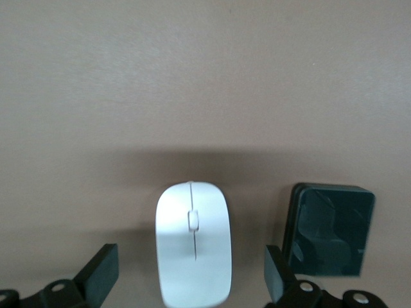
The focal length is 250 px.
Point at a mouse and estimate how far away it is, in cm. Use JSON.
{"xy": [192, 242], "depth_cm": 18.5}
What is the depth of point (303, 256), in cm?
21.3
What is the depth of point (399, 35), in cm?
20.9
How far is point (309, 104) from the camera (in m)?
0.208
